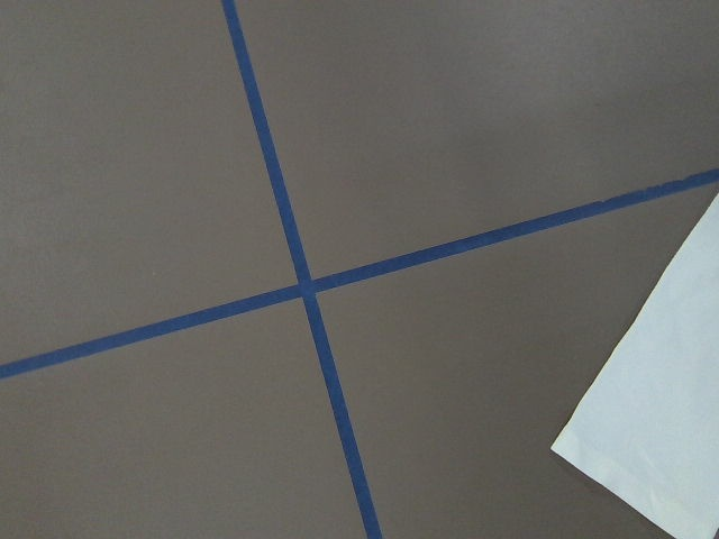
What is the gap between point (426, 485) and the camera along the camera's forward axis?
0.345 meters

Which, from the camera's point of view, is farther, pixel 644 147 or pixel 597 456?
pixel 644 147

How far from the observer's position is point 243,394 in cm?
35.0

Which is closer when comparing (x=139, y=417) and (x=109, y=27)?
(x=139, y=417)

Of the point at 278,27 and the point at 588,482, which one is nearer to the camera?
the point at 588,482

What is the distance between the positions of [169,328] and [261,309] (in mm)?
63

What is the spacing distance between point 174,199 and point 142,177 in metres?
0.028

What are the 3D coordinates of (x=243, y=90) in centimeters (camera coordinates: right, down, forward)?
(-8.4, -13.1, 37.7)

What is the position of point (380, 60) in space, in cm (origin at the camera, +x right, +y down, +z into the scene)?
(1.5, -15.5, 38.1)

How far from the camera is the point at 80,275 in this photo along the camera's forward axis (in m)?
0.359

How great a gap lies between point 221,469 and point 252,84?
268mm

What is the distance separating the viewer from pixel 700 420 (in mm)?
350

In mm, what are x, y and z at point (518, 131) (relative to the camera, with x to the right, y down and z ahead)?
(114, -101, 376)

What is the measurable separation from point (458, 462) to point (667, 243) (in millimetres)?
211

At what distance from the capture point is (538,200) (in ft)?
1.212

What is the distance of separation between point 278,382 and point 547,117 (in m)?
0.268

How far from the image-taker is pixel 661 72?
383 millimetres

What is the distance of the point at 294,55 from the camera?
1.249 ft

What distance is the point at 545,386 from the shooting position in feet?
1.160

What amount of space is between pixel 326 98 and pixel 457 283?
0.534ft

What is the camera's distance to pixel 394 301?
359 millimetres
